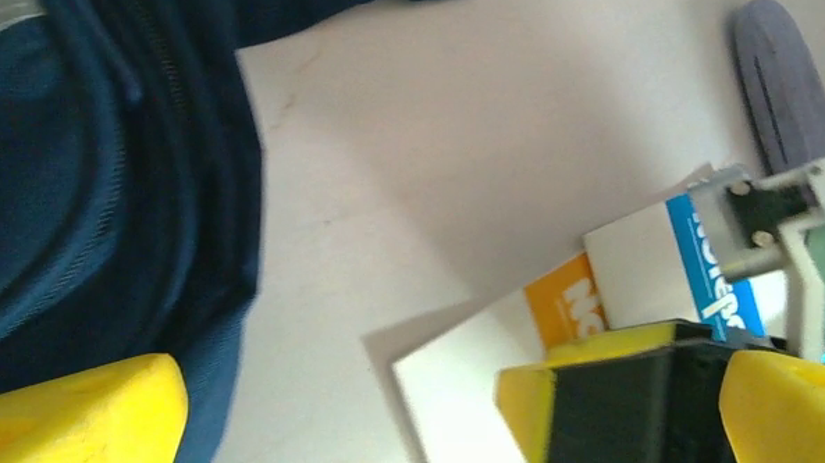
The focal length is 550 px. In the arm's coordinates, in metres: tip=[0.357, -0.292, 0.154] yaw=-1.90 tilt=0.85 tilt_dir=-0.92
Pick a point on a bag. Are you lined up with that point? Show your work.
Bag: at (128, 143)
Going straight down, the gripper lands at: (265, 341)
Error right in the image ≈ -0.052 m
Error up in the image ≈ 0.053 m
Image right, in the arm's axes = (cos(yaw), sin(yaw)) = (cos(-1.90), sin(-1.90)) = (-0.323, -0.946)
Image up, in the arm's axes = (-sin(yaw), cos(yaw)) = (0.946, -0.323)
Move = error right × image right + error up × image up = -0.052 × (-0.323, -0.946) + 0.053 × (0.946, -0.323) = (0.067, 0.032) m
Target = tip + move = (0.357, -0.292) + (0.067, 0.032) = (0.424, -0.260) m
Length of the move = √(0.067² + 0.032²) = 0.074 m
Lined up (within 0.02 m)? 0.074 ≥ 0.02, so no
